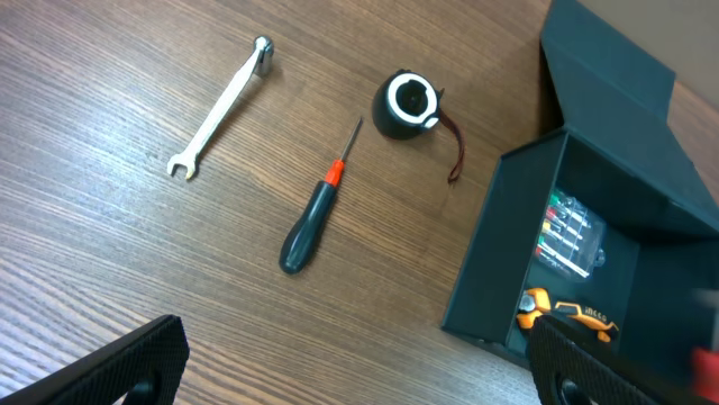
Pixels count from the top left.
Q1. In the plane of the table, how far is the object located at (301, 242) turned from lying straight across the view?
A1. 64 degrees

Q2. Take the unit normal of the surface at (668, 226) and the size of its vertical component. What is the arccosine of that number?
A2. 88 degrees

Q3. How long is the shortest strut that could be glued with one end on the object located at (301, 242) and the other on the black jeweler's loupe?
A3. 2 cm

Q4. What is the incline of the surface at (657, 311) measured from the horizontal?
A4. 86 degrees

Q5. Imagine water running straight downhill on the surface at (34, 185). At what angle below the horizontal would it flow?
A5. 0 degrees

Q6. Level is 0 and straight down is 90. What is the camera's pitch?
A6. 70 degrees

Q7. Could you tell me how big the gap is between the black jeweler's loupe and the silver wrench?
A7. 9 cm

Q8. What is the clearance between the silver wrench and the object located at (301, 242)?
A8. 8 cm

